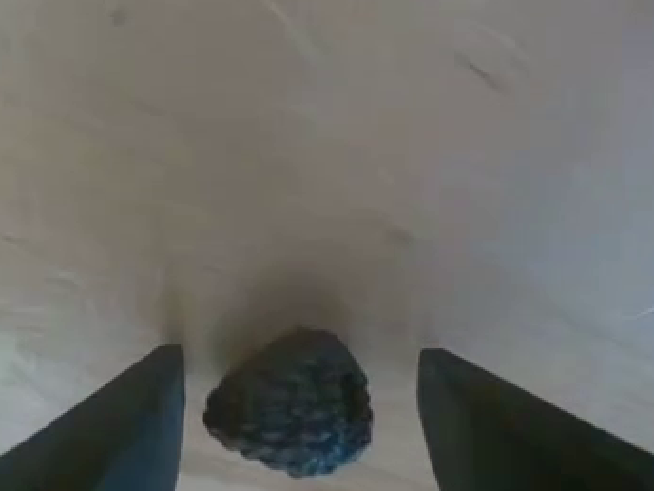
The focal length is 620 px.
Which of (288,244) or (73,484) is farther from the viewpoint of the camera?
(288,244)

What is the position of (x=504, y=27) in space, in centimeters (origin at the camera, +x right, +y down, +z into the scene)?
(2.4, -3.0, 8.9)

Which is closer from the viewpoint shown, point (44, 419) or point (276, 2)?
point (276, 2)

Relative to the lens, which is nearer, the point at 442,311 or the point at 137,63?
the point at 137,63

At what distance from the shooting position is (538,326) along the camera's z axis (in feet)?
0.377

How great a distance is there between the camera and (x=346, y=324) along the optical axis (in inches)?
4.30

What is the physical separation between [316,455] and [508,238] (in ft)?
0.156

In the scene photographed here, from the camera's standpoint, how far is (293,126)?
0.091 metres

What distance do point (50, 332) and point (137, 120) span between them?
1.64 inches

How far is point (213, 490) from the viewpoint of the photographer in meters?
0.125

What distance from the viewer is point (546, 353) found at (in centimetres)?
11.8

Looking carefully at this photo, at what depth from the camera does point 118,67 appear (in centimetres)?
8.4

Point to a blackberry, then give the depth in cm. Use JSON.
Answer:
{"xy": [291, 400], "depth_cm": 10.0}

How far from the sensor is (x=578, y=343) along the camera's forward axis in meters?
0.118

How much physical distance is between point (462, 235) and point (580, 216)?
19 mm

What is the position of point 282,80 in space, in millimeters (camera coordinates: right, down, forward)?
(-7, -23, 88)

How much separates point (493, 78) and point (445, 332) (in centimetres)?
4.4

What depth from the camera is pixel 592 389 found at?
123 mm
